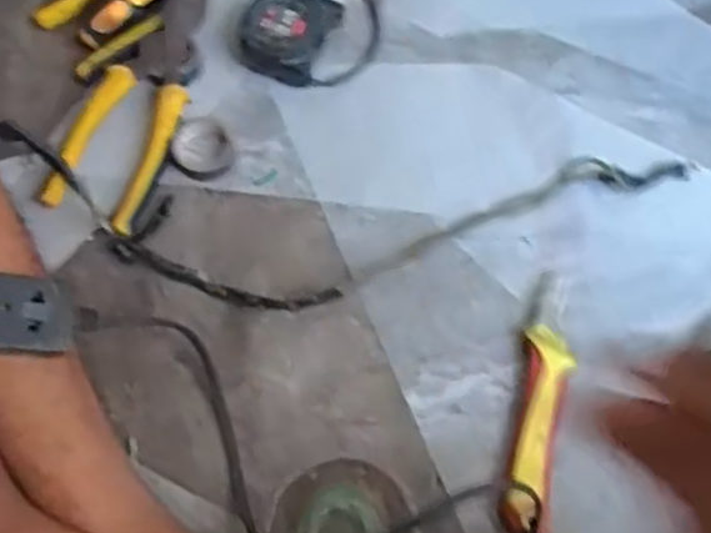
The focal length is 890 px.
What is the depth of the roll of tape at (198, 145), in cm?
63.7
